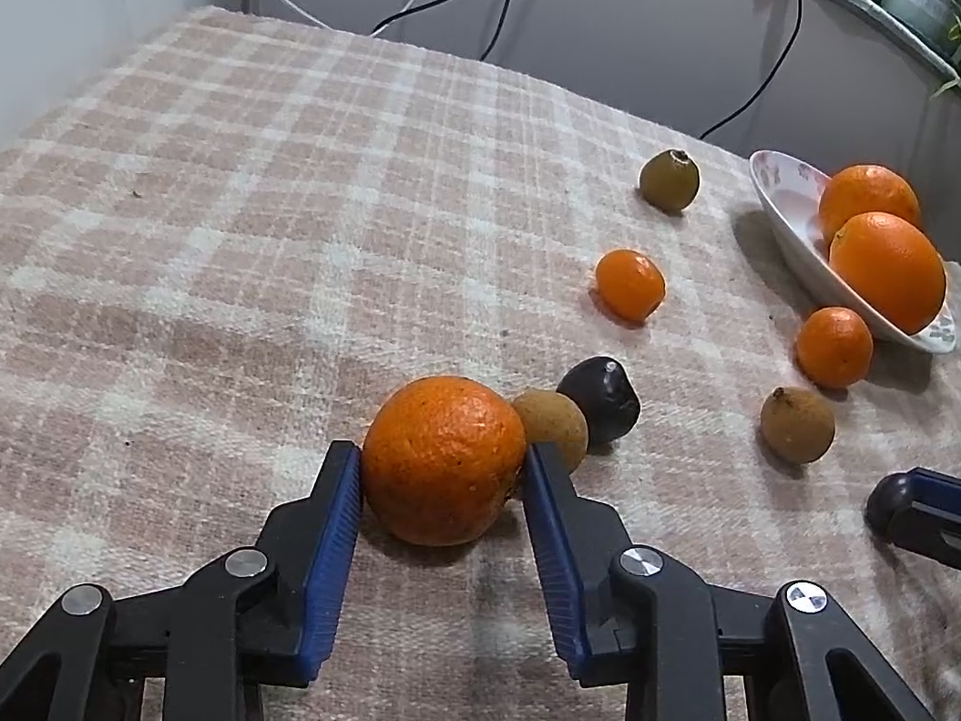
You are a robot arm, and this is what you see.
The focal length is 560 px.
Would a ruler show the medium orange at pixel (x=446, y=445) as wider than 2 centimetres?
yes
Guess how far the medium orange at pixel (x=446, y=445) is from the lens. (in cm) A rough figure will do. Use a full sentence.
The z-distance from the camera to the medium orange at pixel (x=446, y=445) is 11 centimetres.
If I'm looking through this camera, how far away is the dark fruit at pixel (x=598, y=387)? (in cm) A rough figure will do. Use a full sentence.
From the lens, the dark fruit at pixel (x=598, y=387) is about 15 centimetres away.
